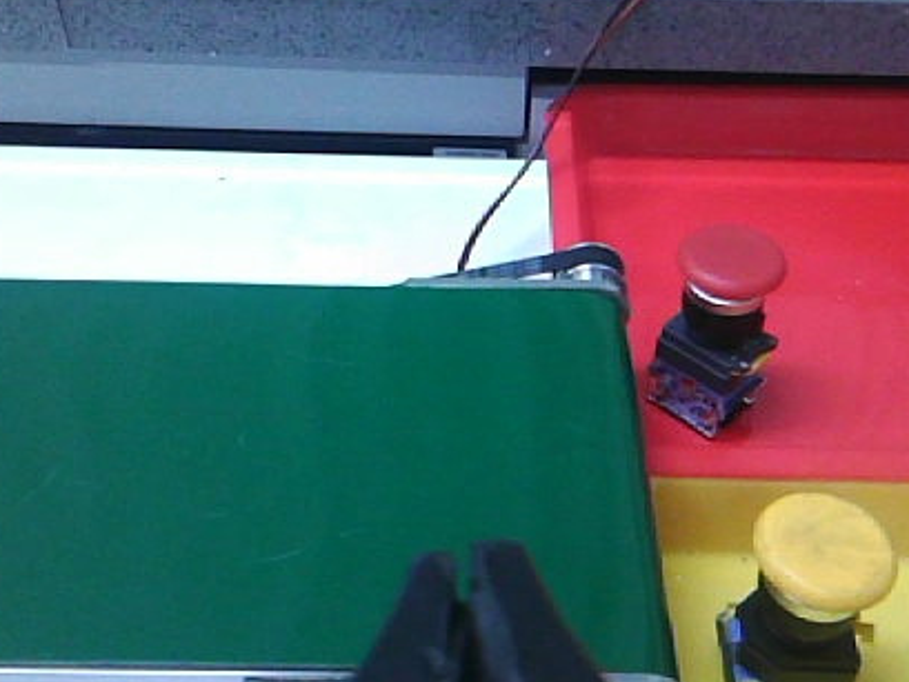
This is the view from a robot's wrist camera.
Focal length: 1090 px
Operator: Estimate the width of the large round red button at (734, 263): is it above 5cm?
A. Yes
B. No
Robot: B
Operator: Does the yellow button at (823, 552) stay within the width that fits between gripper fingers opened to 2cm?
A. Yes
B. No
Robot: B
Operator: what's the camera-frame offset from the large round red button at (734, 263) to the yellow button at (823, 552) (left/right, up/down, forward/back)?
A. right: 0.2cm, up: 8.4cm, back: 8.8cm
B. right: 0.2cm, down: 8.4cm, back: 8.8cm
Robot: B
